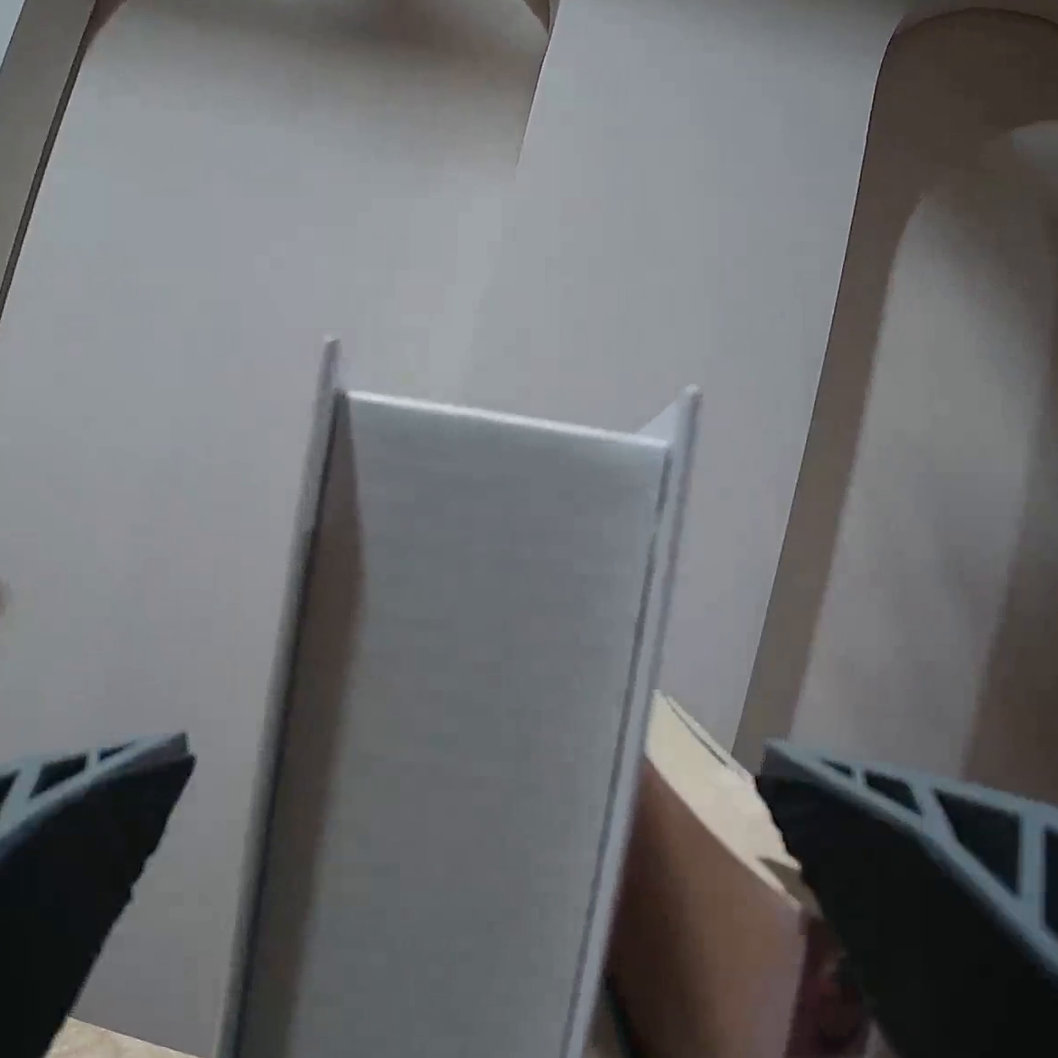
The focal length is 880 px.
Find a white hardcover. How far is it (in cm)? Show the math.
Position in the image: (458, 730)
Edges: (247, 863), (611, 922)
Apparent size = √((611 − 247)² + (922 − 863)²) = 369 px
Physical size ≈ 4.0 cm
Depth = focal length × physical size / apparent size = 880 × 4.0 / 369 = 9.5 cm
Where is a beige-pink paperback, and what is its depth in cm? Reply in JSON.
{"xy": [719, 858], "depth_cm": 12.9}
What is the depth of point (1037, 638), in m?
1.42
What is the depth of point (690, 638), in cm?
122.7
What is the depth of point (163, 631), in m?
1.40
